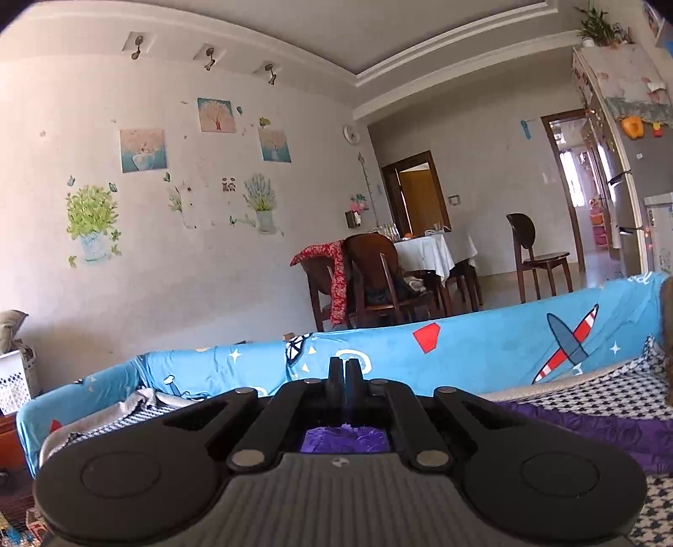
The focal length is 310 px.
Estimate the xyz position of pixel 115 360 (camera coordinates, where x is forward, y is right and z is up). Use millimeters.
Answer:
(1275, -1140, -347)

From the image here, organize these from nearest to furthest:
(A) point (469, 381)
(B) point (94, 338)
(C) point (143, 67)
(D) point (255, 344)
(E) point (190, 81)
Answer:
(A) point (469, 381)
(D) point (255, 344)
(B) point (94, 338)
(C) point (143, 67)
(E) point (190, 81)

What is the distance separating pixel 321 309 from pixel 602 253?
3612mm

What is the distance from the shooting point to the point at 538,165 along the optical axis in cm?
315.4

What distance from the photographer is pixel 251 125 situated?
2131 millimetres

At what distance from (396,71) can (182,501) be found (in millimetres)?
3299

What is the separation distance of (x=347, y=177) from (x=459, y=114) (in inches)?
81.74

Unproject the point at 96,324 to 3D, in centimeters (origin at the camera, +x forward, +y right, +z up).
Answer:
(123.0, -122.5, -16.3)

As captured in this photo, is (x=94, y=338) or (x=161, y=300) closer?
(x=94, y=338)

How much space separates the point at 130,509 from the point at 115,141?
6.694 ft

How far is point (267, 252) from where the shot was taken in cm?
213.1

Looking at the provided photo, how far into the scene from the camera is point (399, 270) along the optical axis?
173.9 cm

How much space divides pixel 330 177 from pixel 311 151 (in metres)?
0.309

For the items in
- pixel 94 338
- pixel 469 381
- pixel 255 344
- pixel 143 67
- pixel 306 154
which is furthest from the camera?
pixel 306 154

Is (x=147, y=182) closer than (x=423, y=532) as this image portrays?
No

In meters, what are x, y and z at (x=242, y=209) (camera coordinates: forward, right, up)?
(2.020, -0.657, 0.564)

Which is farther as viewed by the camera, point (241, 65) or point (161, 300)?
point (241, 65)

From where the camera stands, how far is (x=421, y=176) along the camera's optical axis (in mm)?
4207

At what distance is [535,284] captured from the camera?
7.933ft

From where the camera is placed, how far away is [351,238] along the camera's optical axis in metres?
1.792

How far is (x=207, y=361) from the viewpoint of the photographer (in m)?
0.883

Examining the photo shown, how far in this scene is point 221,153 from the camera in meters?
1.912

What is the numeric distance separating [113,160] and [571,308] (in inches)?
82.44
